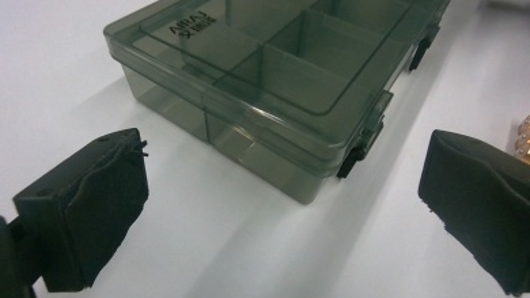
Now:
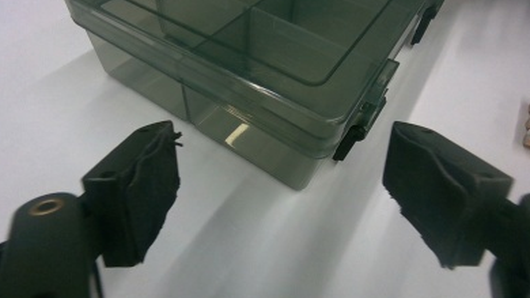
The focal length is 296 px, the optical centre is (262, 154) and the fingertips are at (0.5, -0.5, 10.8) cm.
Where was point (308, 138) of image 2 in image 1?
[314, 160]
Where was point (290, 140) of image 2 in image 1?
[297, 161]
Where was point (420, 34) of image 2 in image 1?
[417, 62]
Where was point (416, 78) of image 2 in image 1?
[414, 101]
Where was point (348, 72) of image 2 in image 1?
[348, 103]
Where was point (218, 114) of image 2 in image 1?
[234, 137]
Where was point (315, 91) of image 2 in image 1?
[320, 120]
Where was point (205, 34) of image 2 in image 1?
[225, 70]
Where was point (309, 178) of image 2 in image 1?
[315, 194]
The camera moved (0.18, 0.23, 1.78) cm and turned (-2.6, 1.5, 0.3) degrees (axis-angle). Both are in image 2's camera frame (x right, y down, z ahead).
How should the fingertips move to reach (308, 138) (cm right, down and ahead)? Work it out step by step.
In image 1: (314, 160)
Lens distortion: small
Without the rotation = (314, 160) rotated by (2.6, -1.5, -0.3) degrees = (306, 146)
Parallax in y = 146 − 138 = 8 px, too small to triangulate
Estimated depth ≈ 9.8 cm
Right of the camera = (x − centre x) × depth / focal length = (308 − 262) × 9.8 / 296 = 1.5 cm
Down from the camera = (y − centre y) × depth / focal length = (138 − 154) × 9.8 / 296 = -0.5 cm
From the fingertips = (right, down, depth) − fingertips = (1.5, -0.5, 9.8) − (0.5, -0.5, 10.8) = (1.0, 0.0, -1.0) cm
Is that point where the fingertips would close? yes
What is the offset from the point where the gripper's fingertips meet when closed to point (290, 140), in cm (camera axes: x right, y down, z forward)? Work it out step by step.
In image 1: (297, 161)
Lens distortion: small
Without the rotation = (297, 161) rotated by (2.6, -1.5, -0.3) degrees = (289, 147)
Parallax in y = 147 − 140 = 7 px, too small to triangulate
Estimated depth ≈ 10.2 cm
Right of the camera = (x − centre x) × depth / focal length = (290 − 262) × 10.2 / 296 = 1.0 cm
Down from the camera = (y − centre y) × depth / focal length = (140 − 154) × 10.2 / 296 = -0.5 cm
From the fingertips = (right, down, depth) − fingertips = (1.0, -0.5, 10.2) − (0.5, -0.5, 10.8) = (0.5, 0.0, -0.6) cm
Is that point where the fingertips would close? yes
